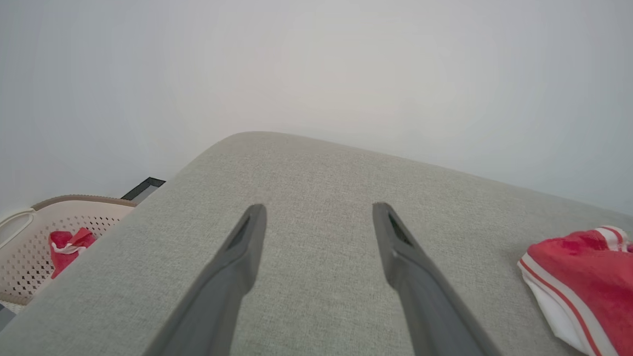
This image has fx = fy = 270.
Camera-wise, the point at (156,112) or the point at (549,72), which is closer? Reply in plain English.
Looks like the point at (549,72).
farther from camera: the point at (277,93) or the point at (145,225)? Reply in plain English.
Probably the point at (277,93).
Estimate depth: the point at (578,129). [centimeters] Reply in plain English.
Its depth is about 51 centimetres.
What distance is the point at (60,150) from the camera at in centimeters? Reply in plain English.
Its depth is about 57 centimetres.
